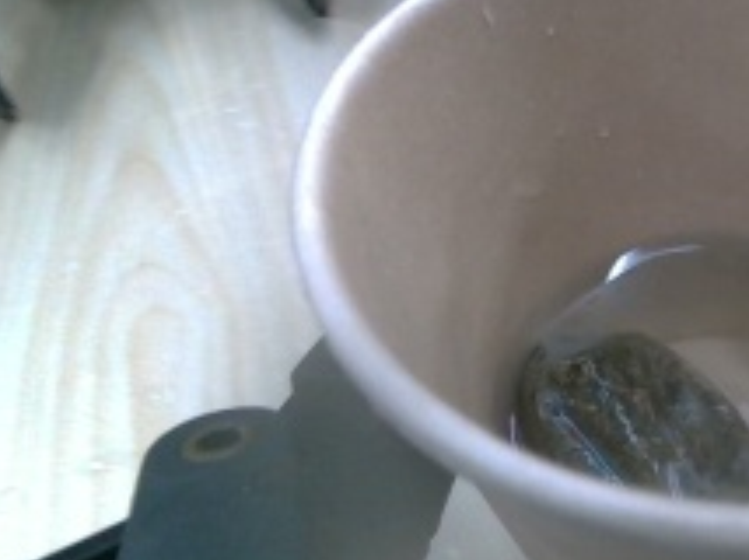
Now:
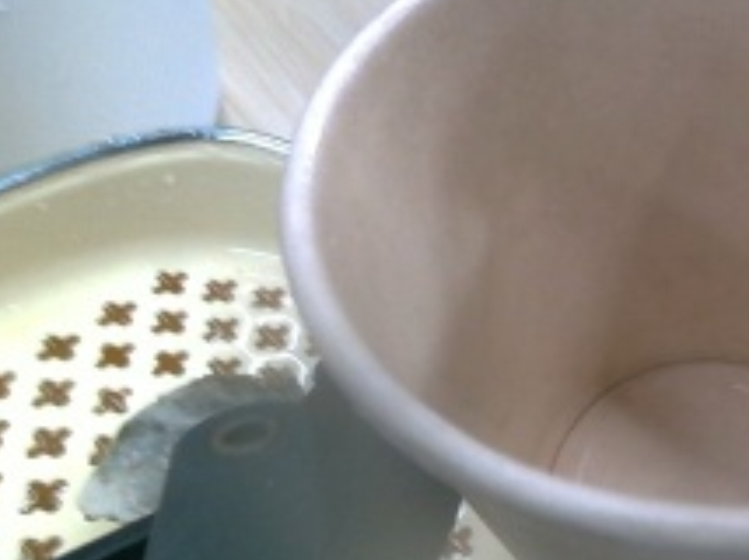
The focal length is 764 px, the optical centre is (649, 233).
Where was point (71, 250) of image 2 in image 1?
out of view
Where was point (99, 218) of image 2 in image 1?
out of view
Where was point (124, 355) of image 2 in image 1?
out of view
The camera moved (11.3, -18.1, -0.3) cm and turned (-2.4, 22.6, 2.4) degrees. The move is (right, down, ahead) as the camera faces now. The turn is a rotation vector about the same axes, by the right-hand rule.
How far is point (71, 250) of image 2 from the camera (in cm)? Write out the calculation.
Same point in image 1: out of view, so can't triangulate
Depth by eye ≈ 16.9 cm
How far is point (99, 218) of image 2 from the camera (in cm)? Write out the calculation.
Same point in image 1: out of view, so can't triangulate
Depth by eye ≈ 17.0 cm
